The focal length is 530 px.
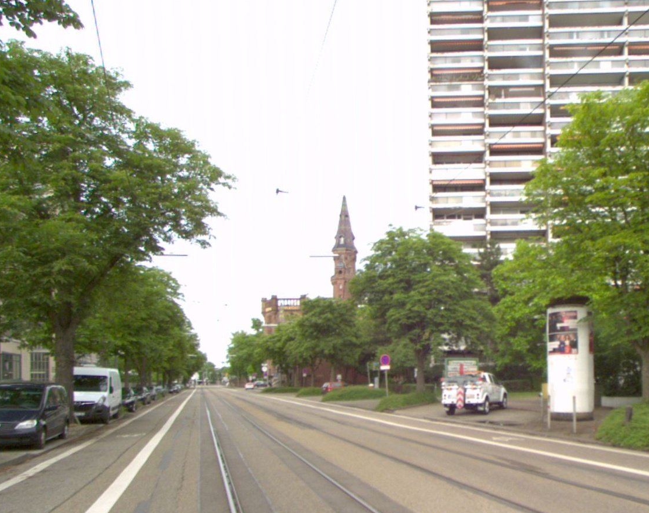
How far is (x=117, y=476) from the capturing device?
10.4 meters

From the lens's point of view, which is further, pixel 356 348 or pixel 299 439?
pixel 356 348

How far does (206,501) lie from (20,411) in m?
9.96

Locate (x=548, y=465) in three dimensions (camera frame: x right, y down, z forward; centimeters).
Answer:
(406, 371, 863)

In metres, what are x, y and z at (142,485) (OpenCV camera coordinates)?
(-2.97, 3.79, 9.16)

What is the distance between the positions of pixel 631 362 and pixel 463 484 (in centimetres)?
1654

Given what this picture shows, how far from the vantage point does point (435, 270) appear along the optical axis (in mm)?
29401

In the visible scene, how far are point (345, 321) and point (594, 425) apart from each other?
148 feet

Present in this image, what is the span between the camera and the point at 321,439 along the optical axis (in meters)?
14.8

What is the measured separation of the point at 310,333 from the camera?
55.6 meters

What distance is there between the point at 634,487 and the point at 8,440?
14464 mm

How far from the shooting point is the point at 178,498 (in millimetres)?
7871

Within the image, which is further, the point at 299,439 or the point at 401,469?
the point at 299,439

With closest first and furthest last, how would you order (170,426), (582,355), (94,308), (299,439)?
1. (299,439)
2. (582,355)
3. (170,426)
4. (94,308)

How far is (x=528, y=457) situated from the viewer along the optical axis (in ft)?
31.4

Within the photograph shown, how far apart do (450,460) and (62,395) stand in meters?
13.3

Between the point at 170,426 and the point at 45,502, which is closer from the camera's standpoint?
the point at 45,502

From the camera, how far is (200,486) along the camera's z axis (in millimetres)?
8645

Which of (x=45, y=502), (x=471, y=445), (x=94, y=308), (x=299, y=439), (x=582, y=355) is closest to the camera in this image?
(x=45, y=502)

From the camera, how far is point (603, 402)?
2083 centimetres

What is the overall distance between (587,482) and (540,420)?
426 inches

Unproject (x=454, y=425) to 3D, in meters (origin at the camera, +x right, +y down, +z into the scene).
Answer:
(4.72, 6.03, 18.37)

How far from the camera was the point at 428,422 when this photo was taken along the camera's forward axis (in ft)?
65.2
